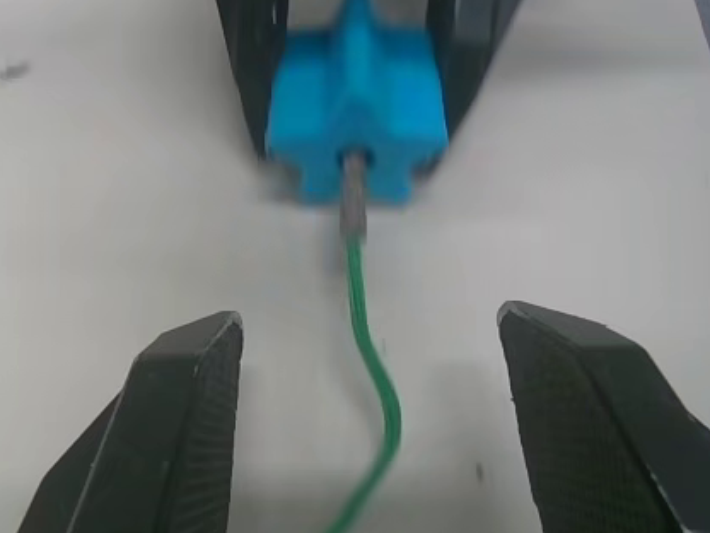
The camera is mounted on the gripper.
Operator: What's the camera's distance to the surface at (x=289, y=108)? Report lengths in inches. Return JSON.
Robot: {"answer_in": 4.9}
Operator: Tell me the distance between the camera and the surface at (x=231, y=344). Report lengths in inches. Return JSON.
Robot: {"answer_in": 3.5}
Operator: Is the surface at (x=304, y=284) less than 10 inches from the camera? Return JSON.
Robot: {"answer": true}
